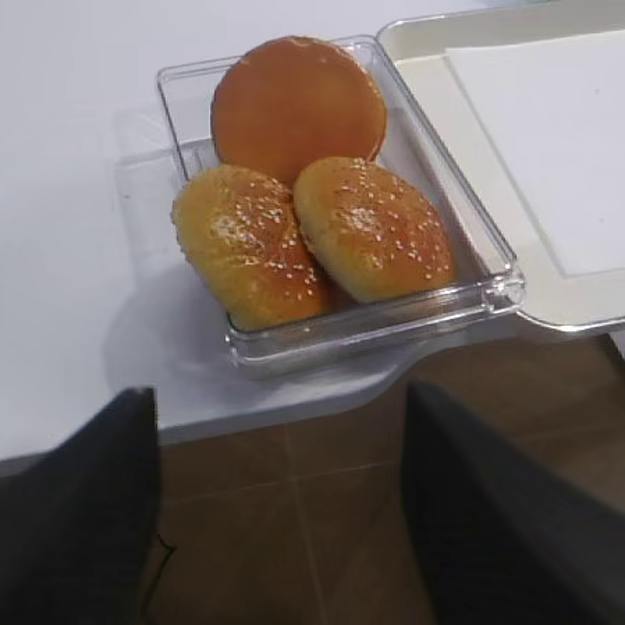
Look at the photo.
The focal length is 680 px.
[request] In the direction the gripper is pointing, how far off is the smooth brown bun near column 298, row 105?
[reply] That'd be 213mm.
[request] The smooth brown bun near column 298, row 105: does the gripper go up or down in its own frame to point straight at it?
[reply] Shift up.
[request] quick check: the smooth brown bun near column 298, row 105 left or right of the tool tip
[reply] Right, judging by the image.
